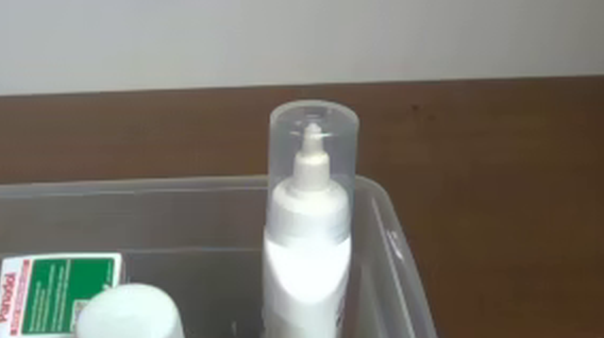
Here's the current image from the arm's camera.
Input: If I'm looking through this camera, how far away is pixel (232,322)? Answer in a sentence.
Output: I'd say 31.1 centimeters.
Input: Find the depth of pixel (507,20). Tell me briefly.
Output: 60.5 centimeters from the camera.
Input: Tell me the distance from the camera to pixel (171,251). Tell me briefly.
Output: Maybe 29.4 centimeters.
